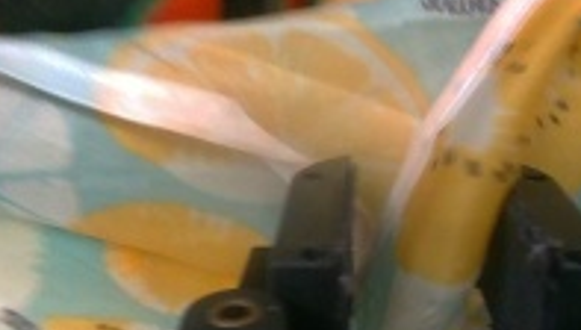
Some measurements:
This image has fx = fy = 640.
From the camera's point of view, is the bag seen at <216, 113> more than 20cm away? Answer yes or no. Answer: no
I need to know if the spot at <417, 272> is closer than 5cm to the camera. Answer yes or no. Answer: no
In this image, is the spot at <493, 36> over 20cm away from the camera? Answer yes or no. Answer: no
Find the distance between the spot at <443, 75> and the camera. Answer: around 9.4cm
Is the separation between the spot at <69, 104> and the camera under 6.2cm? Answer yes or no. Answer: no
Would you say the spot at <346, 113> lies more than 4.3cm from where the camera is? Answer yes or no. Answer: yes
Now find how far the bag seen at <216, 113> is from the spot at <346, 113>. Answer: around 2.0cm
